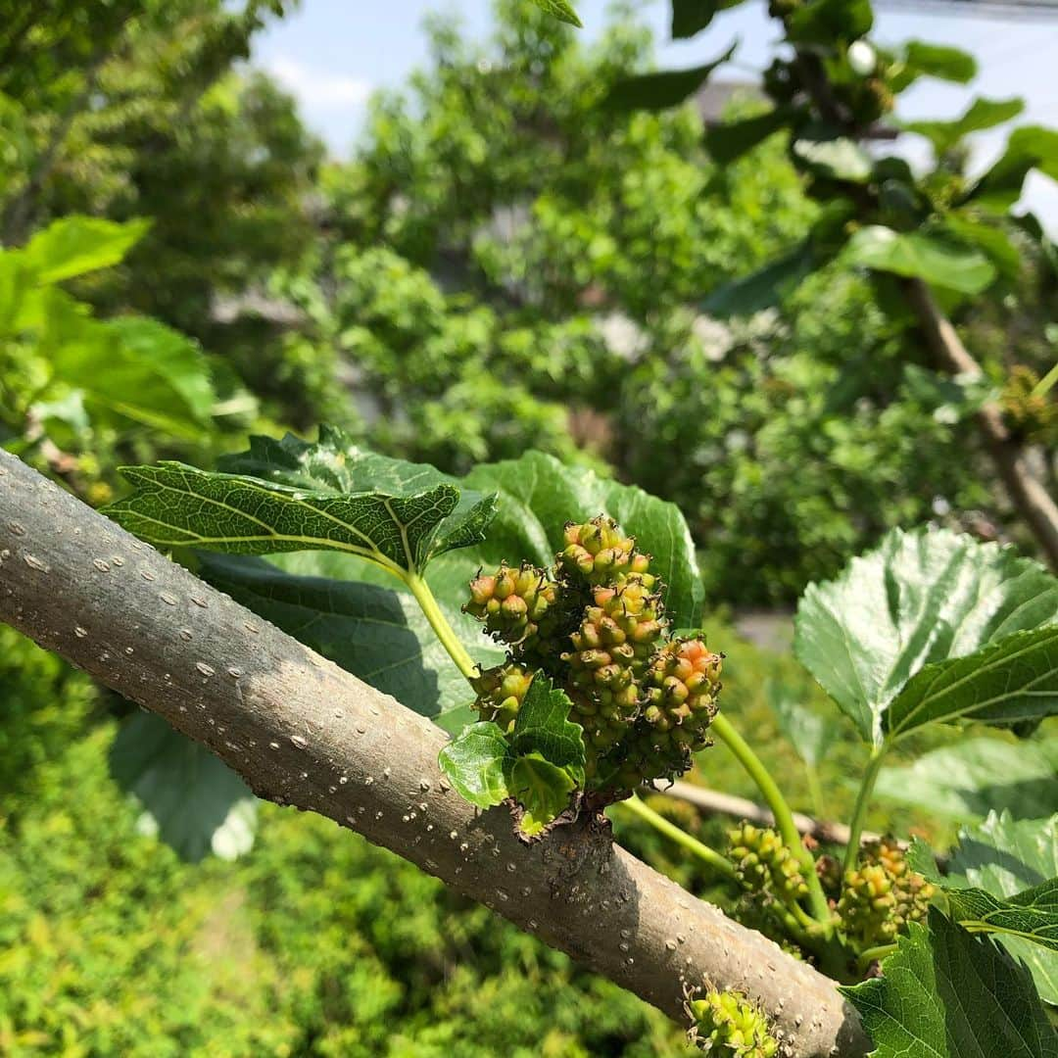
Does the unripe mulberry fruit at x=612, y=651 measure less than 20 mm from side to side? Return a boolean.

True

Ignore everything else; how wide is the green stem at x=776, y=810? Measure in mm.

Roughly 3 mm

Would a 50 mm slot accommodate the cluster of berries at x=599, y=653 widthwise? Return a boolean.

True

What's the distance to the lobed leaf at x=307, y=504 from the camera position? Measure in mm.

Roughly 136 mm

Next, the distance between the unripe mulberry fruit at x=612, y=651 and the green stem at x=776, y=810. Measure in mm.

Roughly 52 mm

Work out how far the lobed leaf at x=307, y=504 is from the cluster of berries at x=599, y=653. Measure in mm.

Roughly 41 mm

